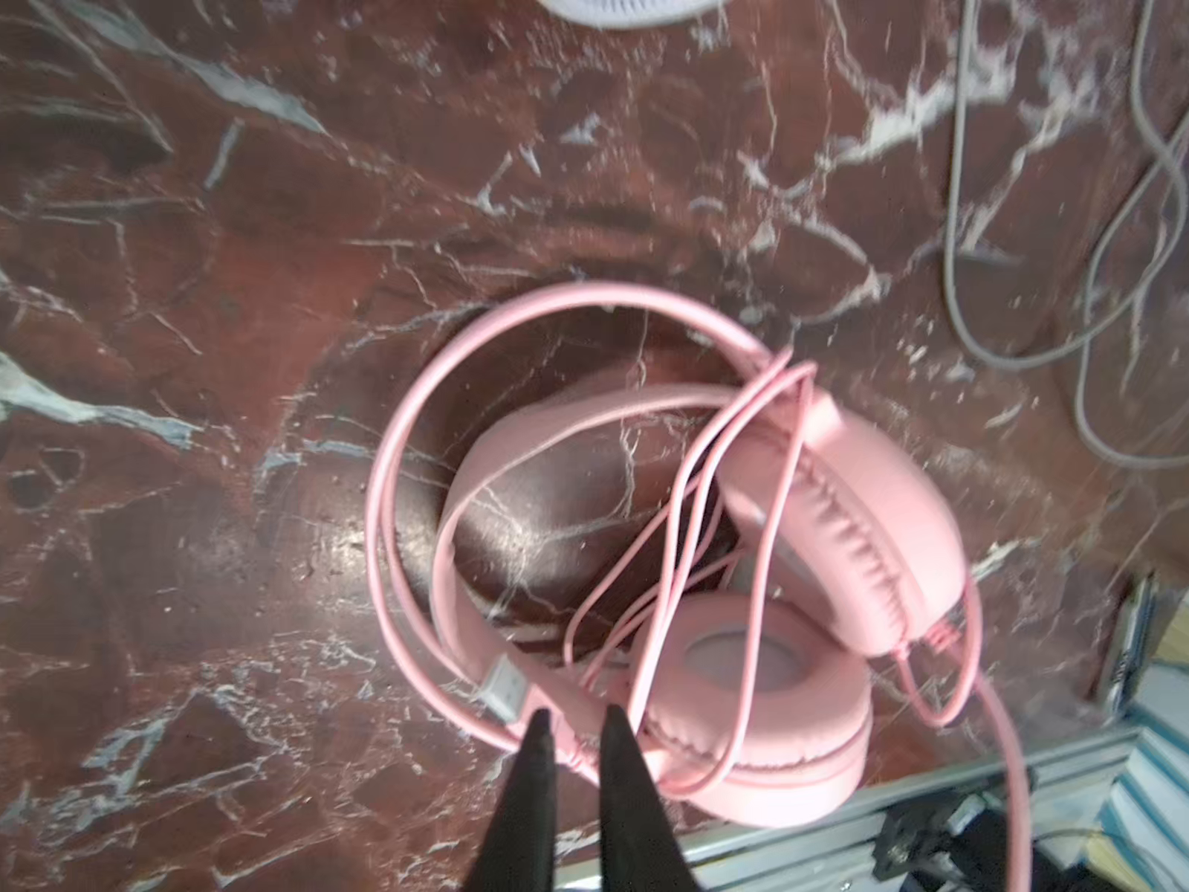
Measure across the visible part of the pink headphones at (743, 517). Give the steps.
Real span ≈ 16.5 cm
Opposite edges: (666, 795), (790, 351)
Apparent span = √((790 − 666)² + (795 − 351)²) = 461 px
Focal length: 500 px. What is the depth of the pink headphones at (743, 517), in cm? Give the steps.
Depth = focal length × real span / apparent span = 500 × 16.5 / 461 = 17.9 cm
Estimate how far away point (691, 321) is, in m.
0.173
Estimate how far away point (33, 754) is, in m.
0.182
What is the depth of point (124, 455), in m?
0.166
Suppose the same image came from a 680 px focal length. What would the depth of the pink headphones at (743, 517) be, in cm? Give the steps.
Depth = focal length × real span / apparent span = 680 × 16.5 / 461 = 24.3 cm
